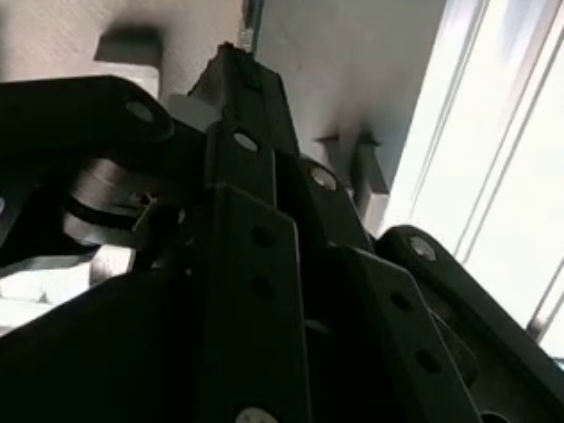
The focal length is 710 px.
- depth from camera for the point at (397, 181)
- 0.227 metres
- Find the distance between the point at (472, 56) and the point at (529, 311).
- 0.107 metres
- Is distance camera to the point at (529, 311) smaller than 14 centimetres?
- no
